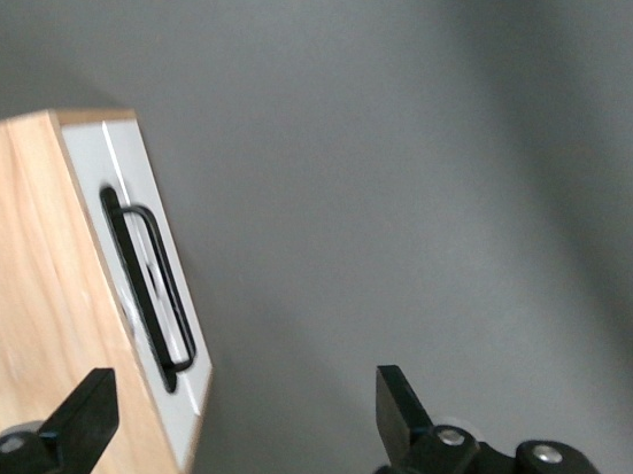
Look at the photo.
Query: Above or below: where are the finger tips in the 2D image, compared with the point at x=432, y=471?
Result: above
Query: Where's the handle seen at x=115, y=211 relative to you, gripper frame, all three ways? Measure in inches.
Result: left: 5.0; up: 2.2; forward: 8.7
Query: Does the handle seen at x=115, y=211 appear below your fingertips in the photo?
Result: no
